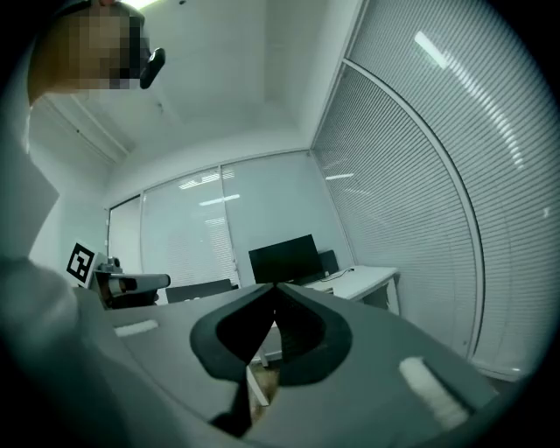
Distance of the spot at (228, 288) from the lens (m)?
About 1.316 metres.
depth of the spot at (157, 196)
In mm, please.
The spot at (157, 196) sits about 1590 millimetres away.
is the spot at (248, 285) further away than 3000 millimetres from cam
No.
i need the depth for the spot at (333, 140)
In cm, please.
Looks like 134.2 centimetres.
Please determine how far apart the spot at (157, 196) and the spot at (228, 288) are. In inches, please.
About 69.1 inches.
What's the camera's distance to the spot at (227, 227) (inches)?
Close to 59.8 inches.
